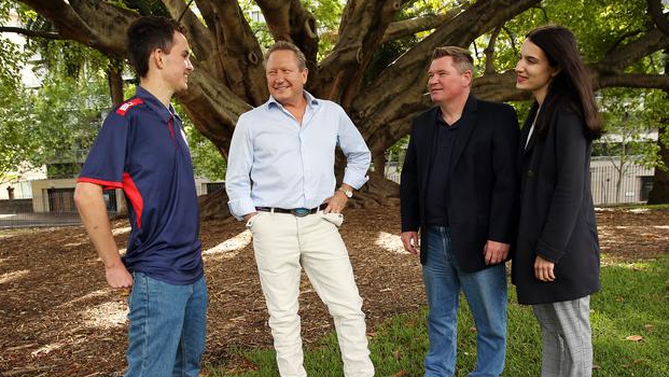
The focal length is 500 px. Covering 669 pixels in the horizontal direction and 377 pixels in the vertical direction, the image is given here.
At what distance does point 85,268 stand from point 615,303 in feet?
24.2

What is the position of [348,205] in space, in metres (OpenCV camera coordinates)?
(0.36, 0.43, 12.98)

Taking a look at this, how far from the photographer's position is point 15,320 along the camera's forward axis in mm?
5551

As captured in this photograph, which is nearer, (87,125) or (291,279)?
(291,279)

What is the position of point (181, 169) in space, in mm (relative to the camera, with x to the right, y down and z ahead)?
(-797, -98, 2620)

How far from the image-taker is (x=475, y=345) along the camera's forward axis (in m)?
4.23

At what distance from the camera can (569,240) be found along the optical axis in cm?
256

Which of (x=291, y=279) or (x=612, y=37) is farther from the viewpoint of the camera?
(x=612, y=37)

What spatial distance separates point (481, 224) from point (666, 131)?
56.4 ft

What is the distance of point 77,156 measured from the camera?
41695 millimetres

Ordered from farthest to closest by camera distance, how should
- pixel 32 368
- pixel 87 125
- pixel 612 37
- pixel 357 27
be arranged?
pixel 87 125, pixel 612 37, pixel 357 27, pixel 32 368

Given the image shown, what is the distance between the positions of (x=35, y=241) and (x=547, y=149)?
1195cm

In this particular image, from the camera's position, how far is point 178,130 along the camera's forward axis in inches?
109

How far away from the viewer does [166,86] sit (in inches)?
105

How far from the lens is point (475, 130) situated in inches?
127

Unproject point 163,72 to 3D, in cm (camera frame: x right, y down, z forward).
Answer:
(-90, -61, 263)

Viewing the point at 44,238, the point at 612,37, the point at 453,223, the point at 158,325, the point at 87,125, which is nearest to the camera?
the point at 158,325

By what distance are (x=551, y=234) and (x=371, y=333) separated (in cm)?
247

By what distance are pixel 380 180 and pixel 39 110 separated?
32.2 metres

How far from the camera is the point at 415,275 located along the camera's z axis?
21.5 ft

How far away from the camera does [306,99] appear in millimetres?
3565

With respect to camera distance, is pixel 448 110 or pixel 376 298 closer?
pixel 448 110

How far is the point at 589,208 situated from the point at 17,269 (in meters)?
8.94
